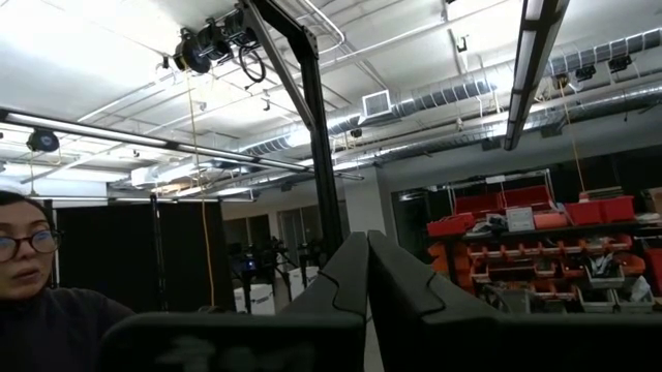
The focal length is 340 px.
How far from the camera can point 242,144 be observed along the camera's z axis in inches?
188.52

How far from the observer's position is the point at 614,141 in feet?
14.33

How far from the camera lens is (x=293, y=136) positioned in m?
4.57

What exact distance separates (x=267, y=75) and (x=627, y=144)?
4642 mm

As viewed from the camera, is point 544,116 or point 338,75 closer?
point 338,75

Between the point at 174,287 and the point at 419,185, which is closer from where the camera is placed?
the point at 174,287

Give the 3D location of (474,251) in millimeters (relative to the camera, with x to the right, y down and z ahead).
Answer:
(1016, 460, 2381)

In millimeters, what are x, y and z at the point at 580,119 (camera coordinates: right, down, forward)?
(3389, -929, 4507)

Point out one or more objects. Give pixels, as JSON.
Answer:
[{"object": "person", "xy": [42, 279]}]

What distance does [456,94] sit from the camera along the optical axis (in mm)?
3730

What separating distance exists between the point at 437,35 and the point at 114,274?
10.509 feet

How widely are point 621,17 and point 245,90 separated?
12.031 feet

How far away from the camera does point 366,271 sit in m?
0.08

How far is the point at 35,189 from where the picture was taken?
4.55 m

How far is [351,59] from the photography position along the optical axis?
3223mm

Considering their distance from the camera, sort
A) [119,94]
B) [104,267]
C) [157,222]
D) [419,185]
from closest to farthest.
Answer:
[104,267], [157,222], [119,94], [419,185]

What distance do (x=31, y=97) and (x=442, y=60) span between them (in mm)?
4091

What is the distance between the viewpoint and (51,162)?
14.228 ft
